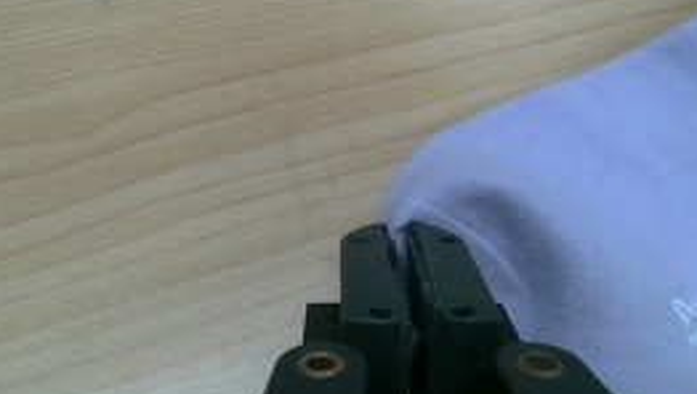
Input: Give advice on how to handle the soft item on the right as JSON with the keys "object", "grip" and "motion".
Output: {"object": "lavender-blue fabric", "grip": "pinch the edge firmly between both fingertips", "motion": "lift or pull slowly so it does not slip or bunch up"}
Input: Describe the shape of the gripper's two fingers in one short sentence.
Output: They are narrow, blocky fingers with rounded tips.
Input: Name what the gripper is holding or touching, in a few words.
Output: The edge of a lavender-blue fabric
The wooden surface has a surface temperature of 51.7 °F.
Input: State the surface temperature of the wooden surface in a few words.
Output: 51.7 °F
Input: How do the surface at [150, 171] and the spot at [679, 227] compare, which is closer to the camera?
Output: The spot at [679, 227]
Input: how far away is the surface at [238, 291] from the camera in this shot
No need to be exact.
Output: About 13 centimetres
